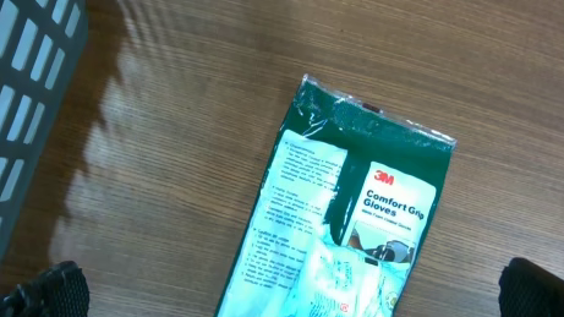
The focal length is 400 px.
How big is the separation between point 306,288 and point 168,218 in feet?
0.371

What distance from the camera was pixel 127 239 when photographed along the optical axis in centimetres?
29.5

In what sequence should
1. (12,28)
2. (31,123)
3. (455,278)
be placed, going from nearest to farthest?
(12,28) < (31,123) < (455,278)

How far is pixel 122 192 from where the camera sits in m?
0.297

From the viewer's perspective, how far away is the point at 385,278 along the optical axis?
27.2 centimetres

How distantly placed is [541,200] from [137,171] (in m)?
0.331

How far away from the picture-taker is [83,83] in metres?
0.300

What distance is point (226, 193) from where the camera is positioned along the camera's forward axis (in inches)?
12.01

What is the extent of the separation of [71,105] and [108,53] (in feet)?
0.158

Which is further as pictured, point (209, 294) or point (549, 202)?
point (549, 202)

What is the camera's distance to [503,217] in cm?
32.6

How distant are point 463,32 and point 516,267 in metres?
0.299

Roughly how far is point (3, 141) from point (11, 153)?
18 mm

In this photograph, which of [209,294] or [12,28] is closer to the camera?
[12,28]

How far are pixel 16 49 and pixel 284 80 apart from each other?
17.9cm

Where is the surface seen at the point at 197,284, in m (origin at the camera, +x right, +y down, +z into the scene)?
(-0.062, 0.093, 0.298)

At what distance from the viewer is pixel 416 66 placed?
32.8 centimetres

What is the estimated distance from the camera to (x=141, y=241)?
29.6 cm

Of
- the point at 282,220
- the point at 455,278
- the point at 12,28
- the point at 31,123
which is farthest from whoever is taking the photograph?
the point at 455,278

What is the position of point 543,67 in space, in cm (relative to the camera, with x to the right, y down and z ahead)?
(23.3, -8.0, 34.0)

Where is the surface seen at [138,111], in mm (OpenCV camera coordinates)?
(-108, -35, 303)

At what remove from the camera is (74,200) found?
294 millimetres

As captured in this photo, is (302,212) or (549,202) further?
(549,202)
